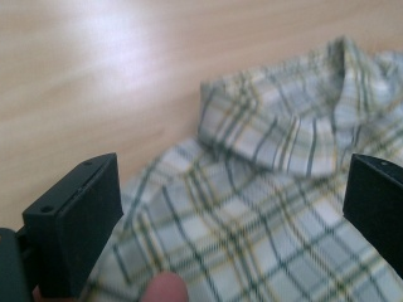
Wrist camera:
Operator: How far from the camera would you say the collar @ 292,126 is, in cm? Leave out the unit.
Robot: 14.8
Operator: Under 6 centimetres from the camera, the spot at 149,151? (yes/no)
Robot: no
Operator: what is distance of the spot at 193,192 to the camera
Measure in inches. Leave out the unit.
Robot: 5.2
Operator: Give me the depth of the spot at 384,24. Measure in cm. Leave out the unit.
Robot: 25.6
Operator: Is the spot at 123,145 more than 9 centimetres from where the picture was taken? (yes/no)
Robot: yes
